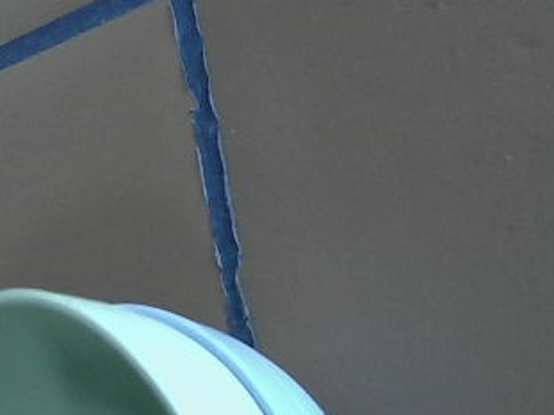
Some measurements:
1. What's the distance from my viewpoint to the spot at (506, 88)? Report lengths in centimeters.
23.1 centimeters.
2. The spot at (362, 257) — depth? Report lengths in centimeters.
24.5 centimeters.
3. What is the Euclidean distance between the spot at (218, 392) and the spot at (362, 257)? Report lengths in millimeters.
69 millimeters.
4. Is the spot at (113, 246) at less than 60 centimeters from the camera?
Yes.
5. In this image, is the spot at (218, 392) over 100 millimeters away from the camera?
Yes.
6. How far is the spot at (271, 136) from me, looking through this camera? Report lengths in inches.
10.3 inches.
